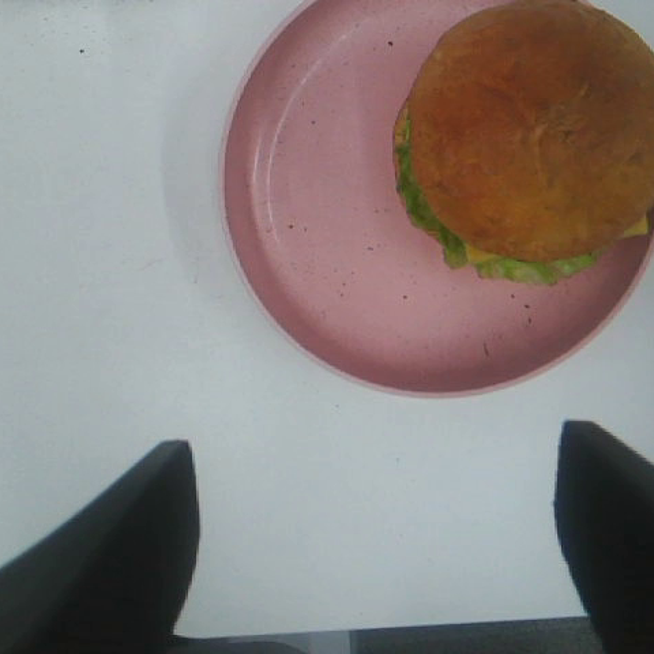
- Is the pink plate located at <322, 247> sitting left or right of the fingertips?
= left
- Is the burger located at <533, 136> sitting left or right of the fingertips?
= right
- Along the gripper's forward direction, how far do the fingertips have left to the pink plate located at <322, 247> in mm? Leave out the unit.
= 238
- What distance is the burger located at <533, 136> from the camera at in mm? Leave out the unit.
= 244
